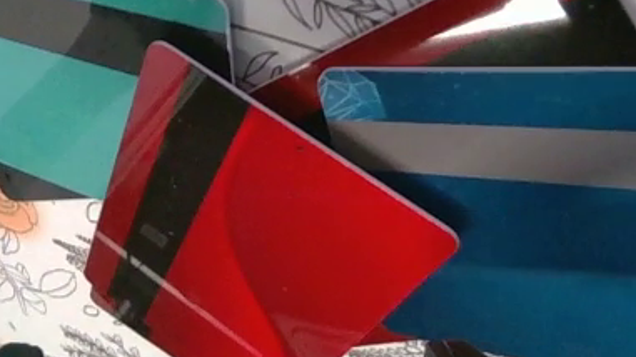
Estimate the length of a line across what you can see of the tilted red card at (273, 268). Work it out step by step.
True span ≈ 5.6 cm
Endpoints: (115, 162), (370, 334)
Span in pixels = √((370 − 115)² + (334 − 162)²) = 308 px
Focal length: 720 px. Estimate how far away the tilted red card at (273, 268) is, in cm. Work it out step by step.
Distance from the camera = focal length × true span / span in pixels = 720 × 5.6 / 308 = 13.1 cm
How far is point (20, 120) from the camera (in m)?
0.147
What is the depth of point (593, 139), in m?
0.087
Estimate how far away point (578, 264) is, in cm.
9.9
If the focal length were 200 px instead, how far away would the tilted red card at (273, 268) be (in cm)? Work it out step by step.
Distance from the camera = focal length × true span / span in pixels = 200 × 5.6 / 308 = 3.6 cm
